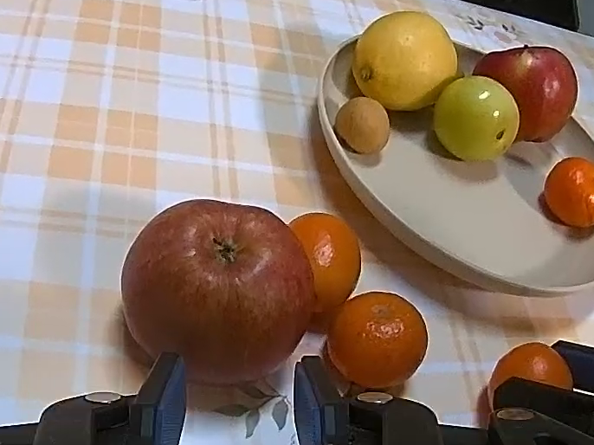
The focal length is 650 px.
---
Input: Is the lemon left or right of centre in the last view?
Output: Right.
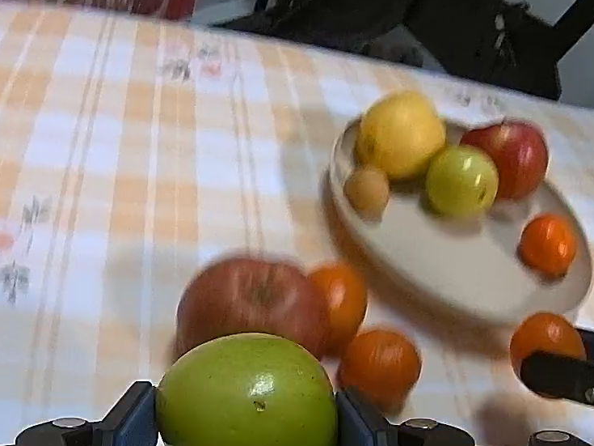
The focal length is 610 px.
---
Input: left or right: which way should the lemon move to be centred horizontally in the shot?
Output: Left.
